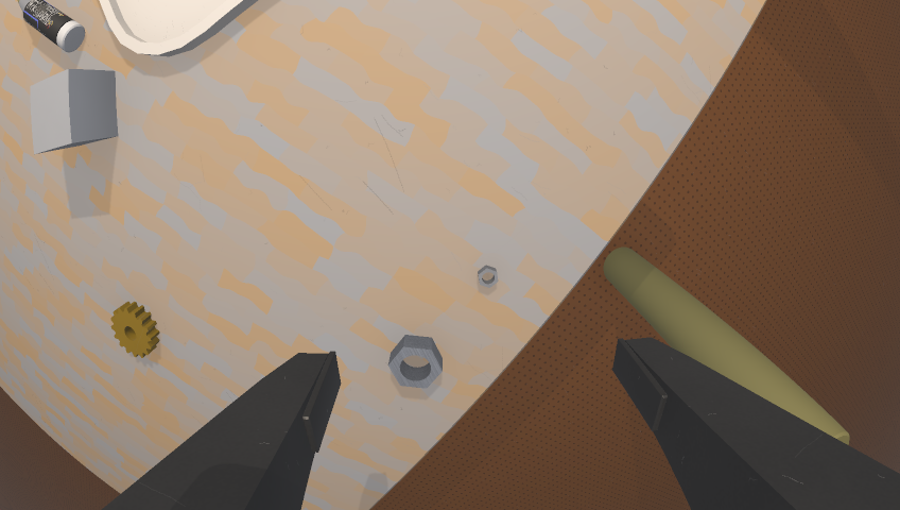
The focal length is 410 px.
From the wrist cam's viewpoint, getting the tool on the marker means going up.
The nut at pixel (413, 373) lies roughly 13.4 cm from the fingertips.
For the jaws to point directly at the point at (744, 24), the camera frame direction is up.
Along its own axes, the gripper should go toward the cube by 20.2 cm left and 8.5 cm up.
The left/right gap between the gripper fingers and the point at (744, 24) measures 16.7 cm right.
